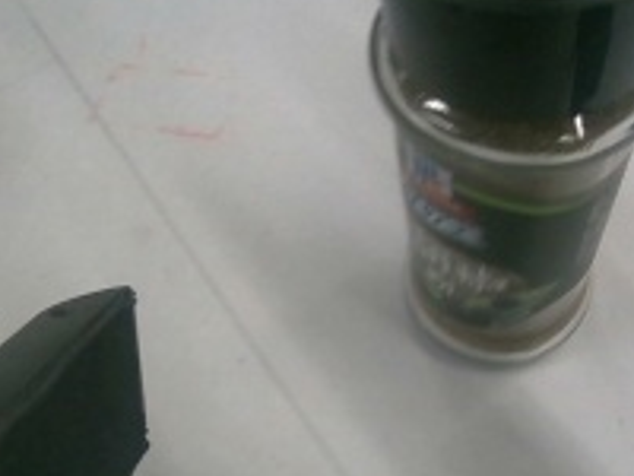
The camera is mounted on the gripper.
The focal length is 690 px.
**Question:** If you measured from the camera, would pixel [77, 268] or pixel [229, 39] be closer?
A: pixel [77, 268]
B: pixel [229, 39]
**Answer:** A

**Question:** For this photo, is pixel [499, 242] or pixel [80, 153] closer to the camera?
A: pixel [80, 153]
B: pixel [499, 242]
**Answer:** B

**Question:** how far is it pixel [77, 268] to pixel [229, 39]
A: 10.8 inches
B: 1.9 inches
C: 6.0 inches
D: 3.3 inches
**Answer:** D

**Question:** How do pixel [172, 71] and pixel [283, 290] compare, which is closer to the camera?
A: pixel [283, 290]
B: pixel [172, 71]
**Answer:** A

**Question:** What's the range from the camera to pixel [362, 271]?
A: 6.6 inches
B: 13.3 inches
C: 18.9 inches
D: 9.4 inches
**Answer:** A

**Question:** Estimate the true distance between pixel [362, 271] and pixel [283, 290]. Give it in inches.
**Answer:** 0.8 inches

